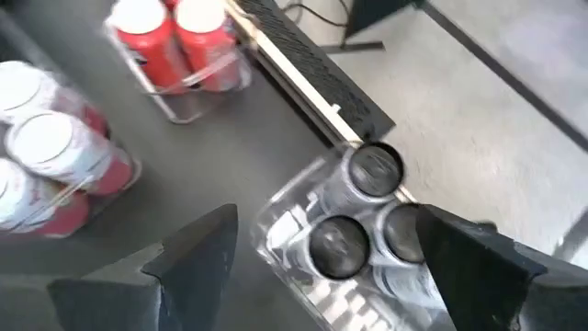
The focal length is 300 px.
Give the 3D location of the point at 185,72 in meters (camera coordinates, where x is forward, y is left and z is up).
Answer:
(0.397, 0.150, 0.126)

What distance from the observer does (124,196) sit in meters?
0.40

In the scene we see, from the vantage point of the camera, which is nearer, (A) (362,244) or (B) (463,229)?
(B) (463,229)

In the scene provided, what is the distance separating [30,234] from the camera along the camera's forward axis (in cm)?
37.2

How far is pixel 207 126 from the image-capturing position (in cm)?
43.9

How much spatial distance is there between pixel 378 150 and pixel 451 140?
125.8 centimetres

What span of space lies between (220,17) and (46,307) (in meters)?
0.36

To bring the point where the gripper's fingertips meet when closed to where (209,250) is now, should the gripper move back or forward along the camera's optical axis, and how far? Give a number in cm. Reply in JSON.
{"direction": "back", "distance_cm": 3.0}

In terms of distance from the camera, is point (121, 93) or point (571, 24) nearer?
point (121, 93)

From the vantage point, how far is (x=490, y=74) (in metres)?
1.50

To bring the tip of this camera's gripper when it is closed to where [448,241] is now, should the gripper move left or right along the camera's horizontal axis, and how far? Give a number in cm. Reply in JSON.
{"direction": "right", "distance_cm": 3.4}

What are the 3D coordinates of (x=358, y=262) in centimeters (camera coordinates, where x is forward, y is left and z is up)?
(23.7, -4.9, -7.6)

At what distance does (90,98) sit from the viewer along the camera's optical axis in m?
0.44

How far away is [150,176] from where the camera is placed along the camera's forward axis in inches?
16.10

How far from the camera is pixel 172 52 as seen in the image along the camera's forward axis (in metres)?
0.36

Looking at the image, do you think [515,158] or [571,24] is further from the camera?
[571,24]

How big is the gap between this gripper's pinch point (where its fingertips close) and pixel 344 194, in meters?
0.18

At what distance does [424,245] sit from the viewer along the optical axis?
0.331 ft

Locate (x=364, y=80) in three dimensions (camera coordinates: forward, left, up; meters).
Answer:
(1.416, -0.318, 0.410)

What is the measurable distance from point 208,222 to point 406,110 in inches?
56.29

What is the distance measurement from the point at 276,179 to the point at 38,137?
0.866ft

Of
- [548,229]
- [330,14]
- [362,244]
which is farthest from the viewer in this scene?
[330,14]

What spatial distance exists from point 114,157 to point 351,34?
1250 mm

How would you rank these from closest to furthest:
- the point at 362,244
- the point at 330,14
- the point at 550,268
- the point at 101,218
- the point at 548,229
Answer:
1. the point at 550,268
2. the point at 362,244
3. the point at 101,218
4. the point at 548,229
5. the point at 330,14

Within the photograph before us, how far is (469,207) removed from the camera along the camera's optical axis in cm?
125.5

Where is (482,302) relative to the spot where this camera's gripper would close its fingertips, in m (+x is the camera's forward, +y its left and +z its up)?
(-0.035, -0.036, -0.015)

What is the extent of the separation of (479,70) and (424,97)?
365mm
